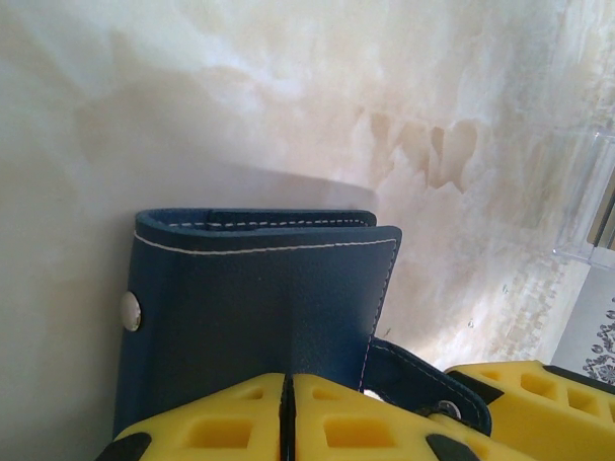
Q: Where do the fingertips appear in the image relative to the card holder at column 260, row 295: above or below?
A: Below.
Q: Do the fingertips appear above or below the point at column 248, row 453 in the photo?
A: Above.
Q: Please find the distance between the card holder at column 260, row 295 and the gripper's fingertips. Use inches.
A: Roughly 1.1 inches.
